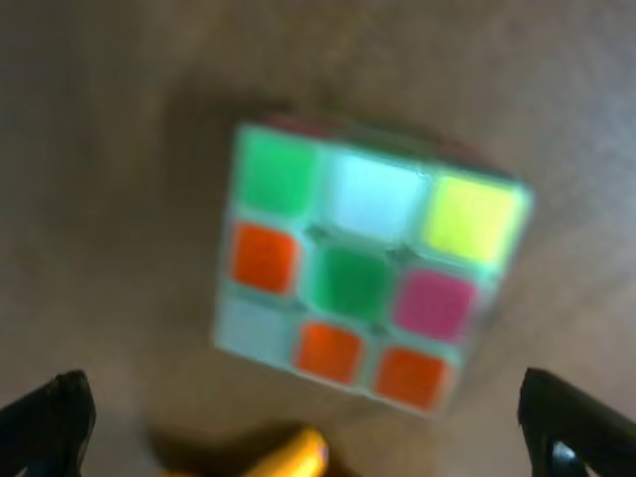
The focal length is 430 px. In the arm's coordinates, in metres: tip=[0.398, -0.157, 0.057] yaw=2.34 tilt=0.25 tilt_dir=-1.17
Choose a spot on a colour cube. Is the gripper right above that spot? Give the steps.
Colour cube: at (374, 229)
Spot straight below the gripper: (302, 374)
Error right in the image ≈ 0.015 m
Error up in the image ≈ 0.037 m
Image right, in the arm's axes = (cos(yaw), sin(yaw)) = (cos(2.34), sin(2.34)) = (-0.696, 0.718)
Image up, in the arm's axes = (-sin(yaw), cos(yaw)) = (-0.718, -0.696)
Move = error right × image right + error up × image up = 0.015 × (-0.696, 0.718) + 0.037 × (-0.718, -0.696) = (-0.037, -0.015) m
Target = tip + move = (0.398, -0.157) + (-0.037, -0.015) = (0.361, -0.172) m
Distance to move = √((-0.037)² + (-0.015)²) = 0.040 m
Lined up (within 0.02 m)? 0.040 ≥ 0.02, so no
